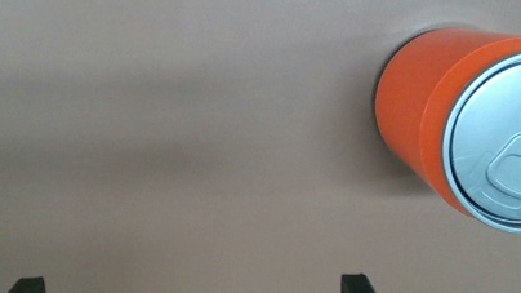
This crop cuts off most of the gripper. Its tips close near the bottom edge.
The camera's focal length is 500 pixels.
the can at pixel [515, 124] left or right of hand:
right
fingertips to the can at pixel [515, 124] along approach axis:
10.2 inches
